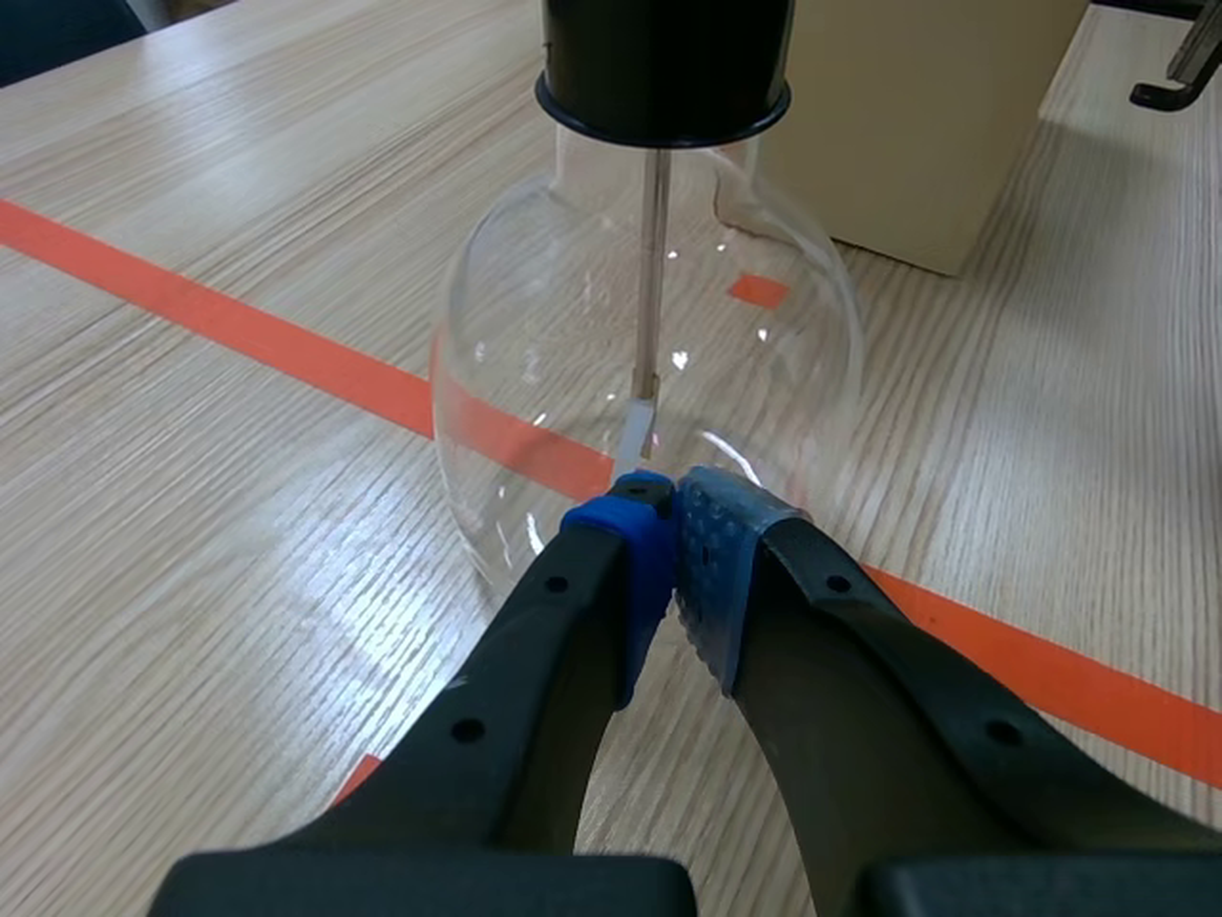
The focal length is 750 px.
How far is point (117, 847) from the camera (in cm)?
14.9
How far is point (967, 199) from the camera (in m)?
0.265
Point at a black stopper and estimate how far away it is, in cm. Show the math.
Position in the image: (642, 71)
Edge pixels: (545, 73), (783, 73)
Size in the image = 783 - 545 = 238 px
Physical size: about 3.5 cm
Distance = focal length * physical size / size in the image = 750 * 3.5 / 238 = 11.0 cm
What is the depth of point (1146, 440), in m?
0.233
